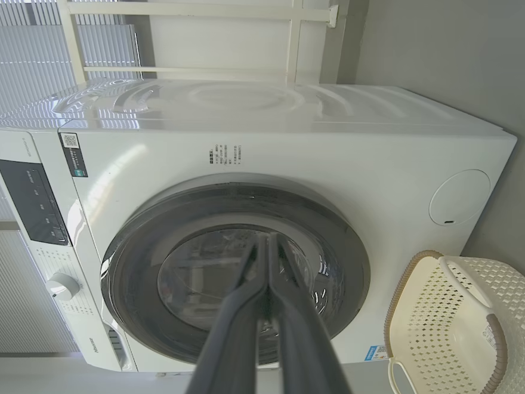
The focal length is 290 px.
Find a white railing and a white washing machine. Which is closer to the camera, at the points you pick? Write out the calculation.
White railing: pixel (295, 14), depth ≈ 95.8 cm
White washing machine: pixel (154, 169), depth ≈ 40.1 cm
Comparison: 40.1 < 95.8
Closer to the camera: white washing machine
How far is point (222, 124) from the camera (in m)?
0.40
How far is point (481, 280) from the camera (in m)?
0.39
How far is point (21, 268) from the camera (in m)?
1.42
